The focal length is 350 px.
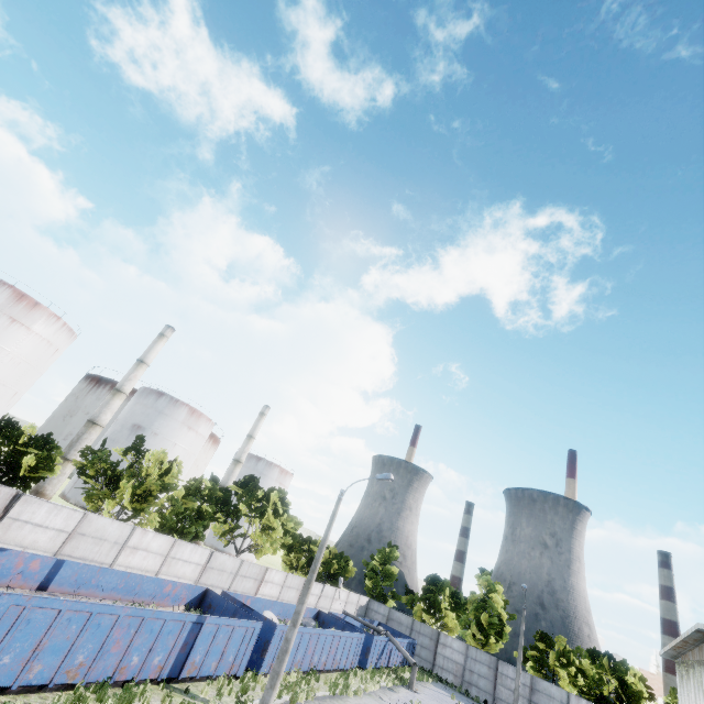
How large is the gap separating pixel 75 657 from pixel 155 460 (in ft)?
40.4

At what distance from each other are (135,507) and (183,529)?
22.4 ft

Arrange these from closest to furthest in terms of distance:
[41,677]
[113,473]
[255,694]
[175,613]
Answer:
[41,677]
[175,613]
[255,694]
[113,473]

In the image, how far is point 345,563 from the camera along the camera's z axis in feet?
136

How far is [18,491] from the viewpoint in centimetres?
1477

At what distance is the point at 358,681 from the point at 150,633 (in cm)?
1789

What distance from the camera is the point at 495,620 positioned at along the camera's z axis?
36125 mm

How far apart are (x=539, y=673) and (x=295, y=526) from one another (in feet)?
93.3

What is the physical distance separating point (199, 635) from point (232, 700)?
296 cm

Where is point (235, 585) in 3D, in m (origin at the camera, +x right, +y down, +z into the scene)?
(-8.10, 16.32, 24.58)

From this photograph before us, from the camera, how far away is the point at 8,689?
31.3 feet

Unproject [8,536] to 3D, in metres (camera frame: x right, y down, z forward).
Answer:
(-14.11, 7.57, 14.45)

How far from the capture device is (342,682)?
21.1 metres

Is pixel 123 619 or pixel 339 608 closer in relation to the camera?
pixel 123 619

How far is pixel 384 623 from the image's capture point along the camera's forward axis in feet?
130

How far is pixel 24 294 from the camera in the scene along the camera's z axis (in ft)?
122

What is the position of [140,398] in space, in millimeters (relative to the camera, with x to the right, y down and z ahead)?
(-31883, 7039, 53000)

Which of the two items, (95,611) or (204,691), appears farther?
(204,691)

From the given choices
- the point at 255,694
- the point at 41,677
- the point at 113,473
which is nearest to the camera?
the point at 41,677

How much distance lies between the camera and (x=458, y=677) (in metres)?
34.5

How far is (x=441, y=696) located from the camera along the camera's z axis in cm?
2880

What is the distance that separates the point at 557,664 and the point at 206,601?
119ft

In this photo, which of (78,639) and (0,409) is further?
(0,409)
